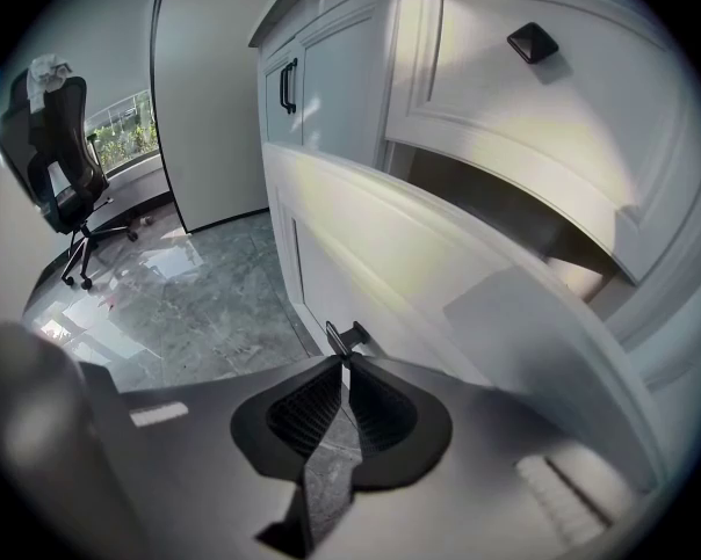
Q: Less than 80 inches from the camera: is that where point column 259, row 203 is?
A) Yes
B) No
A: A
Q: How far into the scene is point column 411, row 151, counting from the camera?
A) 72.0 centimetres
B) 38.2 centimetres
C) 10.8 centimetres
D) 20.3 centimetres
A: D
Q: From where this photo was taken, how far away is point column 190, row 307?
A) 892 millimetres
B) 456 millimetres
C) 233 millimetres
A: B
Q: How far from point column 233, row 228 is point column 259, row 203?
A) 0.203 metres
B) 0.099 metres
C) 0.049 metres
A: A
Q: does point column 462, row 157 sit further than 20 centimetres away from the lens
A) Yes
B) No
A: B
